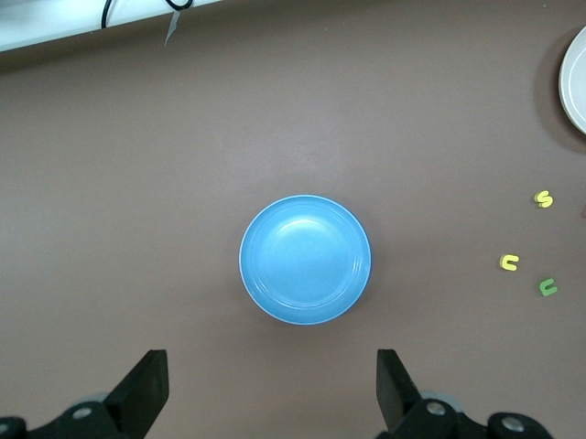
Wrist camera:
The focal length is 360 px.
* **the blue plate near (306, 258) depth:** 552 mm
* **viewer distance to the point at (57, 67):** 550 mm
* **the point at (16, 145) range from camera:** 557 mm
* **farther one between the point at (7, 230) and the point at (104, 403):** the point at (7, 230)
